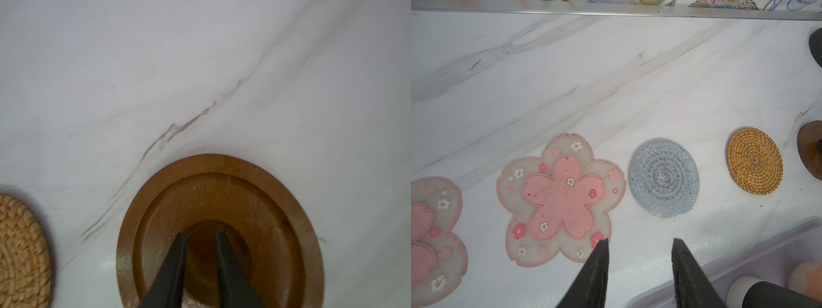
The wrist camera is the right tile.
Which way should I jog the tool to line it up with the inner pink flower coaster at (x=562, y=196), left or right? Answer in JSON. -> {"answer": "left"}
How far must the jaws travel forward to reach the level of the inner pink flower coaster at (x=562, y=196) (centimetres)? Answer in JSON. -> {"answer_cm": 12.2}
